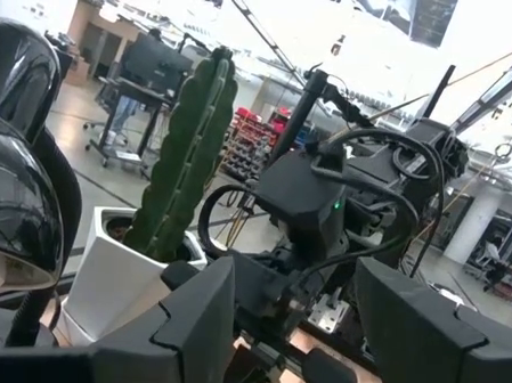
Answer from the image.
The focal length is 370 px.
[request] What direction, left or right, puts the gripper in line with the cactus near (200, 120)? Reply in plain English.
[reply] To reach the cactus near (200, 120), the hand has to go left.
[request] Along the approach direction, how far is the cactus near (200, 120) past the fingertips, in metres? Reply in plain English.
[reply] Measured along the approach axis, the fingertips are short of the cactus near (200, 120) by 0.293 metres.
